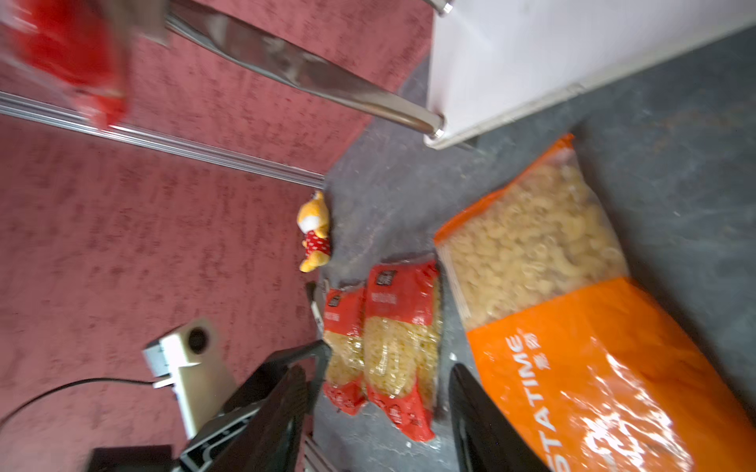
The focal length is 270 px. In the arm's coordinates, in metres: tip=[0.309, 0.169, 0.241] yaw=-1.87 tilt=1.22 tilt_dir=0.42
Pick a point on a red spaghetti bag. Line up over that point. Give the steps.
Red spaghetti bag: at (403, 303)
Where the gripper would land: (603, 350)
Error right in the picture ≈ -0.226 m
Error up in the picture ≈ 0.041 m
Picture right, in the arm's axes = (cos(yaw), sin(yaw)) = (cos(-1.87), sin(-1.87)) = (-0.295, -0.956)
Picture up, in the arm's axes = (-sin(yaw), cos(yaw)) = (0.956, -0.295)
Move = error right × picture right + error up × picture up = -0.226 × (-0.295, -0.956) + 0.041 × (0.956, -0.295) = (0.106, 0.204) m
Target = tip + move = (0.309, 0.169) + (0.106, 0.204) = (0.415, 0.373) m
Distance to move = √(0.106² + 0.204²) = 0.230 m
Lined up before moving (within 0.02 m)? 0.230 ≥ 0.02, so no
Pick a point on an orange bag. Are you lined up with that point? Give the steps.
Orange bag: at (345, 302)
Where the gripper would land: (603, 350)
Error right in the picture ≈ -0.410 m
Error up in the picture ≈ 0.054 m
Picture right, in the arm's axes = (cos(yaw), sin(yaw)) = (cos(-1.87), sin(-1.87)) = (-0.295, -0.956)
Picture up, in the arm's axes = (-sin(yaw), cos(yaw)) = (0.956, -0.295)
Move = error right × picture right + error up × picture up = -0.410 × (-0.295, -0.956) + 0.054 × (0.956, -0.295) = (0.173, 0.376) m
Target = tip + move = (0.309, 0.169) + (0.173, 0.376) = (0.482, 0.545) m
Distance to move = √(0.173² + 0.376²) = 0.414 m
Lined up (within 0.02 m)? 0.414 ≥ 0.02, so no
